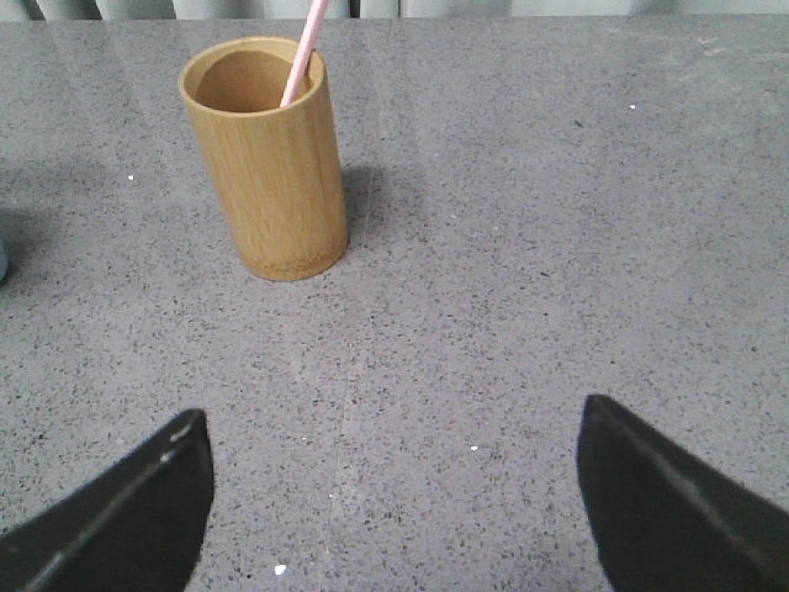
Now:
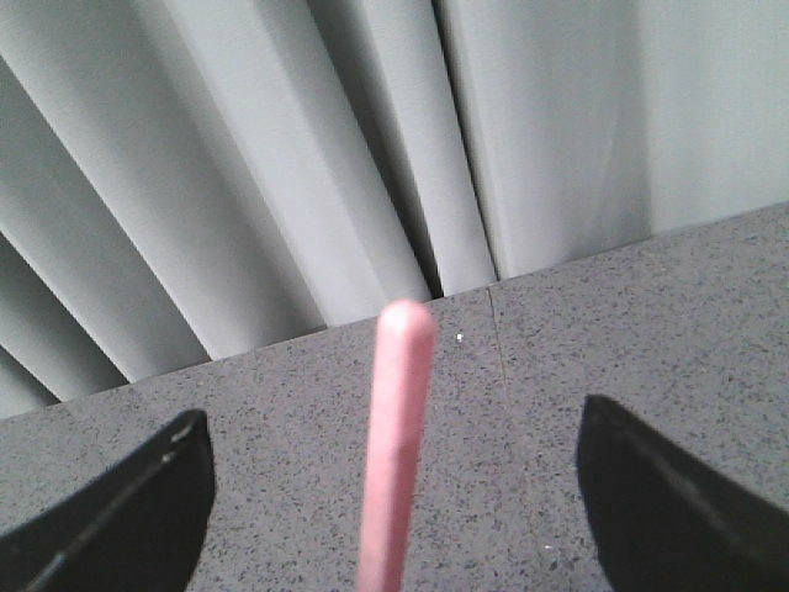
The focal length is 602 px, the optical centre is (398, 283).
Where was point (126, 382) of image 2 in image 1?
[99, 18]
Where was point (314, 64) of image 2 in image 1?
out of view
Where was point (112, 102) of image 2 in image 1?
out of view
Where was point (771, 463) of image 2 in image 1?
[506, 119]
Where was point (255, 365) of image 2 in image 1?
[214, 27]
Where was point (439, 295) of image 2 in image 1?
[356, 14]
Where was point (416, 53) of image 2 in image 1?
out of view
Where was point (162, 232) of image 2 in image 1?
out of view
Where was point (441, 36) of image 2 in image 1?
out of view
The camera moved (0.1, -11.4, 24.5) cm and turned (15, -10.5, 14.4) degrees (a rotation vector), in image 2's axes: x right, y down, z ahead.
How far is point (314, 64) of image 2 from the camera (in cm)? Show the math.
Match in image 1: out of view, so can't triangulate
Estimated depth: about 36.5 cm
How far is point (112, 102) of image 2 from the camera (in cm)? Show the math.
Match in image 1: out of view, so can't triangulate
Estimated depth: about 38.0 cm
